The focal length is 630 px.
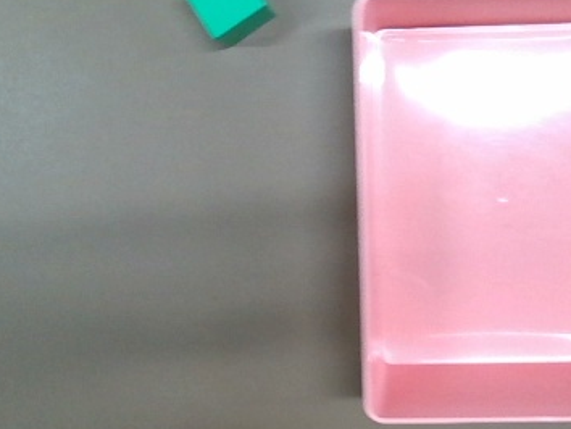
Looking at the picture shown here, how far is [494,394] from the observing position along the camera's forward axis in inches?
20.02

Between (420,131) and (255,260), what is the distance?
0.189 metres

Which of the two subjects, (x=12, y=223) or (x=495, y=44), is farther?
(x=12, y=223)

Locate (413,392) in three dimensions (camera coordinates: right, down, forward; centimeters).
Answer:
(11.1, 15.5, 52.4)

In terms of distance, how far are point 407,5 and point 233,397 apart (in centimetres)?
38.9

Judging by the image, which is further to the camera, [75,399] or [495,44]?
[75,399]

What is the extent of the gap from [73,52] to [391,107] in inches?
11.17

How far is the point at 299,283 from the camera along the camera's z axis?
58.0 cm

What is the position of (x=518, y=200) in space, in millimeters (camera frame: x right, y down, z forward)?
(206, -12, 536)

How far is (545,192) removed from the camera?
1.740 ft

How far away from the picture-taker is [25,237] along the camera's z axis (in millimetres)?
620

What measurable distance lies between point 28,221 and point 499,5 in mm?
458

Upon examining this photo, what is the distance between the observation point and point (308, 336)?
1.921 ft

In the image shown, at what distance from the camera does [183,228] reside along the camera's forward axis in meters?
0.591

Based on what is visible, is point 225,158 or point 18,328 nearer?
point 225,158

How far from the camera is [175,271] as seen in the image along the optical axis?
23.59 inches

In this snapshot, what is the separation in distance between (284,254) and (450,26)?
24.5 cm

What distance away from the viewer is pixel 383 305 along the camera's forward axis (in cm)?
57.2

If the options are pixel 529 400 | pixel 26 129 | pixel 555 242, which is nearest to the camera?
pixel 529 400

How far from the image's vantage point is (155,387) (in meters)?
0.621

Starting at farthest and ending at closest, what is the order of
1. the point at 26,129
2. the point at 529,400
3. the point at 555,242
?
the point at 26,129 > the point at 555,242 > the point at 529,400

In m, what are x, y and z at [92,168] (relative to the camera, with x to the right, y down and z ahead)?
(-0.174, -0.041, 0.598)

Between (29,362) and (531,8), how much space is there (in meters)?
0.562
